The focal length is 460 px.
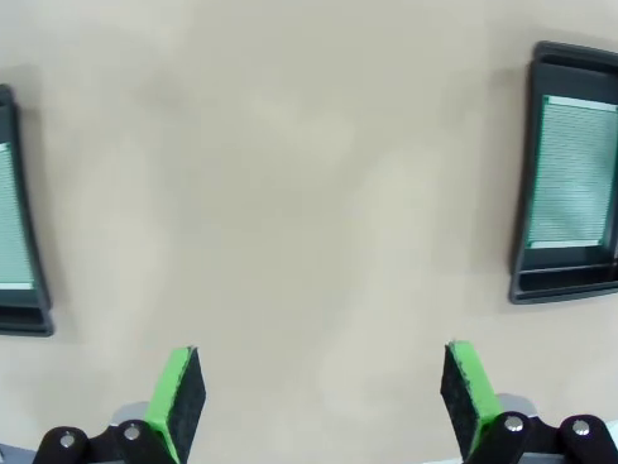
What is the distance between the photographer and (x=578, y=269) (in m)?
0.337

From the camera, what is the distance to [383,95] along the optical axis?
294mm

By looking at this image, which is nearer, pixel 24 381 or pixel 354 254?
pixel 354 254

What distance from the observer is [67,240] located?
31.7cm

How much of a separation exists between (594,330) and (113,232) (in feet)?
1.407

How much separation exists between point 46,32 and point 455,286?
36.5cm

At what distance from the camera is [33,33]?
0.874 ft

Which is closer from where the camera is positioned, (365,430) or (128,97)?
(128,97)

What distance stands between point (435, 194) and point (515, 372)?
19.3cm

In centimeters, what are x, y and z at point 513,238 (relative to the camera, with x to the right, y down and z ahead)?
(16.0, 0.6, 33.1)

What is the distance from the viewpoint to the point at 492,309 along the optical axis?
1.150ft

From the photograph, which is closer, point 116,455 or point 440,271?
point 116,455

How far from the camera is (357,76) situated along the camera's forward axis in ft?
0.949

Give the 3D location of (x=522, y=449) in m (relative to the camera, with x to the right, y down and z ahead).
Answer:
(0.046, 0.047, 0.083)

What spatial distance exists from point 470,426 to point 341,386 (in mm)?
278

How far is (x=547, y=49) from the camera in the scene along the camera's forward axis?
0.257 metres

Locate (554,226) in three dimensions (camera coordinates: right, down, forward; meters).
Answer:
(0.196, -0.003, 0.329)

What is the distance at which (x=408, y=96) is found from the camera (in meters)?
0.295

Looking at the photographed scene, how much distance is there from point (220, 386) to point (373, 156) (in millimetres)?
224

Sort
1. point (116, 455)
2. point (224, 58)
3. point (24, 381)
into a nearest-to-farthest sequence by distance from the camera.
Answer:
point (116, 455), point (224, 58), point (24, 381)

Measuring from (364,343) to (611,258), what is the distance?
230mm

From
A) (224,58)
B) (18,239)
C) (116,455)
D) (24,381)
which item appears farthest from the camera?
(24,381)

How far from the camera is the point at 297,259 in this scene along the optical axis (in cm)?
32.9
